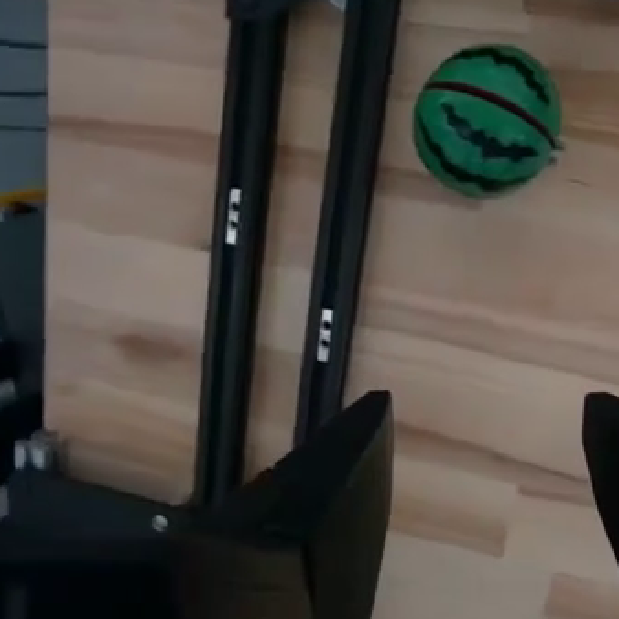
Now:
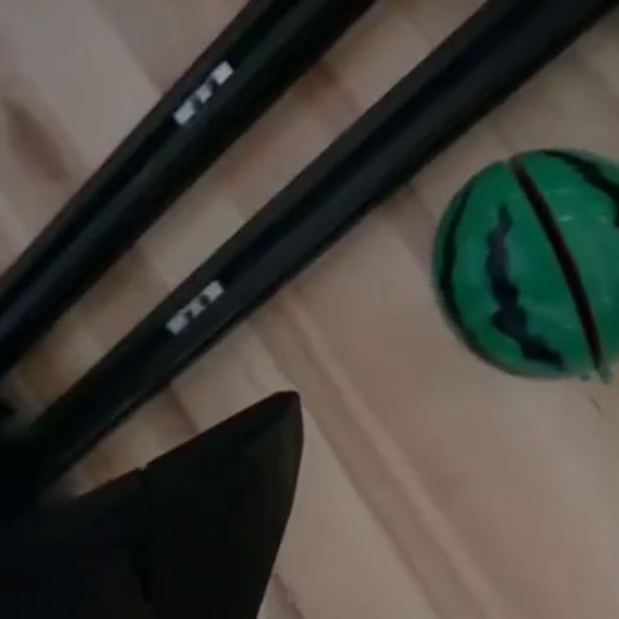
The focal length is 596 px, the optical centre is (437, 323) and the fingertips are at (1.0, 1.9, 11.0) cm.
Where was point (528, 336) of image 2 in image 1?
[507, 148]
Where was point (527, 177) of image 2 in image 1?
[441, 82]
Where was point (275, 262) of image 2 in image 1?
[347, 275]
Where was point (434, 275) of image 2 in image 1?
[437, 176]
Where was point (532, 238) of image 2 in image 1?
[469, 103]
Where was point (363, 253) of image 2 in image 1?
[389, 223]
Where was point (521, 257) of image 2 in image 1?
[472, 115]
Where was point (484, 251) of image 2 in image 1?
[453, 133]
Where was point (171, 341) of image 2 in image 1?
[327, 369]
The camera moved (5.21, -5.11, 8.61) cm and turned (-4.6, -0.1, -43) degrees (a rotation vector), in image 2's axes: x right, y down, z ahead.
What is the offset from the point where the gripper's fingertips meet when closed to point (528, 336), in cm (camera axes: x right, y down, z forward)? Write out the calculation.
Same point in image 1: (507, 148)
Lens distortion: small
Without the rotation = (507, 148) rotated by (4.6, 0.1, 43) degrees = (630, 197)
Disparity in y = 197 − 336 = -139 px
Pixels from centre = 197 − 323 = -126 px
Depth = (focal length × move down − pixels from centre × move ahead) / disparity = (596 × (-5.11) − (-126) × 8.61) / (-139) = (-3045.56 − (-1084.86)) / (-139) = -1960.7 / (-139) = 14.1 cm
Right of the camera = (x − centre x) × depth / focal length = (528 − 437) × 14.1 / 596 = 2.2 cm
Down from the camera = (y − centre y) × depth / focal length = (336 − 323) × 14.1 / 596 = 0.3 cm
Offset = (right, down, depth) − fingertips = (2.2, 0.3, 14.1) − (1.0, 1.9, 11.0) = (1.2, -1.6, 3.1) cm
Between the fingers? no
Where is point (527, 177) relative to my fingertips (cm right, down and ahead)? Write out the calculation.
Same point in image 1: (441, 82)
Lens distortion: small
Without the rotation = (441, 82) rotated by (4.6, 0.1, 43) degrees = (628, 100)
Disparity in x = 628 − 527 = 101 px
Pixels from centre = 628 − 437 = 191 px
Depth = (focal length × move right − pixels from centre × move ahead) / disparity = (596 × 5.21 − 191 × 8.61) / 101 = (3105.16 − 1644.51) / 101 = 1460.65 / 101 = 14.5 cm
Right of the camera = (x − centre x) × depth / focal length = (527 − 437) × 14.5 / 596 = 2.2 cm
Down from the camera = (y − centre y) × depth / focal length = (177 − 323) × 14.5 / 596 = -3.6 cm
Offset = (right, down, depth) − fingertips = (2.2, -3.6, 14.5) − (1.0, 1.9, 11.0) = (1.2, -5.5, 3.5) cm
Between the fingers? no
